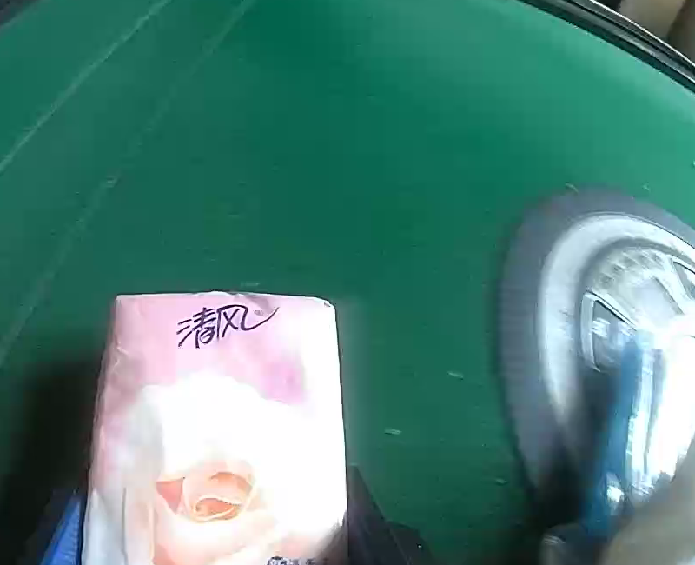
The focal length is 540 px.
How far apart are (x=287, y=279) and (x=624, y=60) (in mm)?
445

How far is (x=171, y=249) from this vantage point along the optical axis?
0.548ft

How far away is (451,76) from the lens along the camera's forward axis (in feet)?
0.953

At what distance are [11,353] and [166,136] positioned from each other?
10.9cm

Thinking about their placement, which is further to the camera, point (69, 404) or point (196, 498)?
point (69, 404)

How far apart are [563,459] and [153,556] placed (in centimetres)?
12.9

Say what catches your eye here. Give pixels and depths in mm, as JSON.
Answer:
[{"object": "rose", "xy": [213, 464], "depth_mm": 96}, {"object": "square table", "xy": [218, 115], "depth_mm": 217}]

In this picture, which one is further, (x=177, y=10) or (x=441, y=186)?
(x=177, y=10)

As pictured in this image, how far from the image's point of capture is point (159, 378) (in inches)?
4.15

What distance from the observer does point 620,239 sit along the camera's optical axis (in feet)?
0.775

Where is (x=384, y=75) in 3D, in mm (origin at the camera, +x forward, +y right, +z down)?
(272, 24, -109)

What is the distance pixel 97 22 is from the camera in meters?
0.253

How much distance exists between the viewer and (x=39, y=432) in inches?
4.72

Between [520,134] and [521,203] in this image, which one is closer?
[521,203]

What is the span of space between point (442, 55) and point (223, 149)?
0.174m

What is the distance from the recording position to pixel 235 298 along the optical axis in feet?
0.396

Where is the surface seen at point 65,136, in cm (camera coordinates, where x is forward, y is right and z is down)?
(18.9, -10.9, -6.2)

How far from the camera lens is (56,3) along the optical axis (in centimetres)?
26.5
